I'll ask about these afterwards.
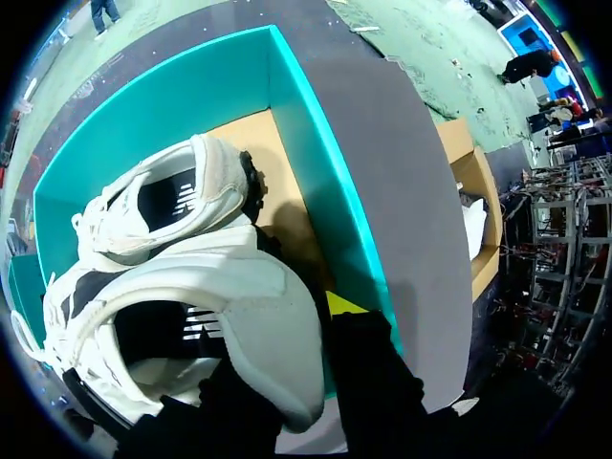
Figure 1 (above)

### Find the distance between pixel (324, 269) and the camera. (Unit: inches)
Approx. 10 inches

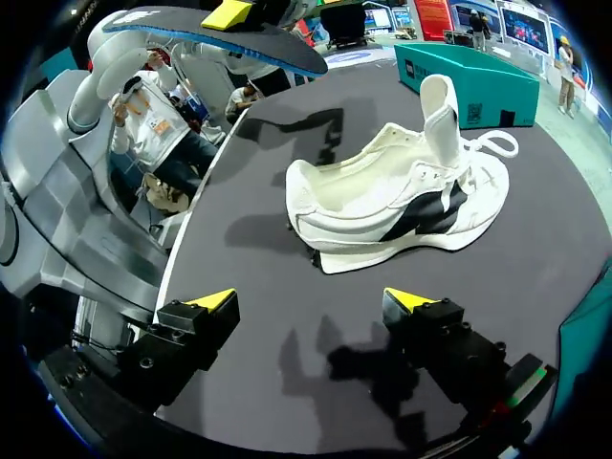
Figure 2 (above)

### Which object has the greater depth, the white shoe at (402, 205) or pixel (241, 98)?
Pixel (241, 98)

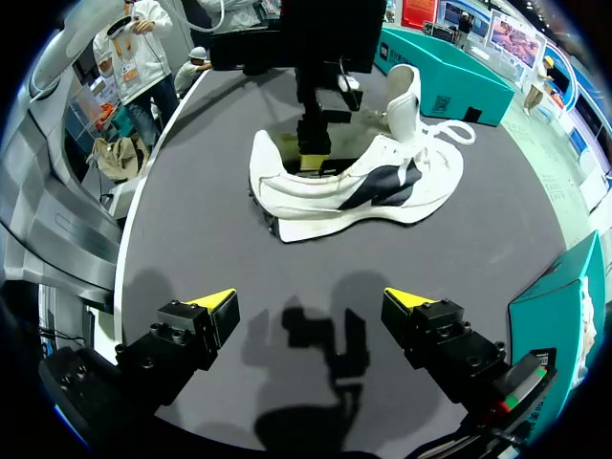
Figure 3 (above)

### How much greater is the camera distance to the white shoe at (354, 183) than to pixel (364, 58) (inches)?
Approx. 3 inches

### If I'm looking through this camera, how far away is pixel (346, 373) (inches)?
Approx. 7 inches

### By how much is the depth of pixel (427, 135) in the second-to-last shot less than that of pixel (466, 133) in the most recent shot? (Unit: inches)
8 inches

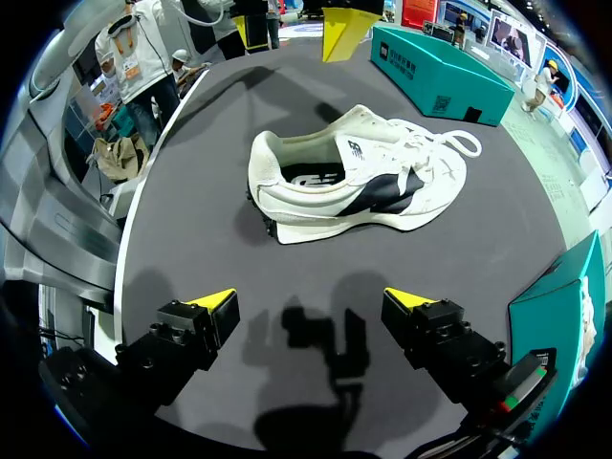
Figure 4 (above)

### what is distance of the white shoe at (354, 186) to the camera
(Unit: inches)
Approx. 7 inches

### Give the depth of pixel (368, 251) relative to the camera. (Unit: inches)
Approx. 9 inches

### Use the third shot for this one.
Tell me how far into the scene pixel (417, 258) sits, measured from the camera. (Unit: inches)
Approx. 9 inches

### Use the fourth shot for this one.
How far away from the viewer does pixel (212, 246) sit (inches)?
Approx. 10 inches

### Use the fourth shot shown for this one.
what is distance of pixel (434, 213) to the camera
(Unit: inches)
Approx. 9 inches

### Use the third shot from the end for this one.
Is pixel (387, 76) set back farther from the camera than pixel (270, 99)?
No

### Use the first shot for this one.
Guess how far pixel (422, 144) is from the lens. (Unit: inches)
Approx. 11 inches

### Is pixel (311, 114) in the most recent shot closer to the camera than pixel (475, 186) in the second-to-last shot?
No

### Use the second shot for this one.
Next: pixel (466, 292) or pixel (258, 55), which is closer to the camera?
Pixel (258, 55)

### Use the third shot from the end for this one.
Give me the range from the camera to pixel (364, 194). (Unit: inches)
Approx. 8 inches

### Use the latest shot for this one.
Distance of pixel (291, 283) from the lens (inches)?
Approx. 9 inches

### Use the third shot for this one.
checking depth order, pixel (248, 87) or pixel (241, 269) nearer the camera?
Pixel (241, 269)

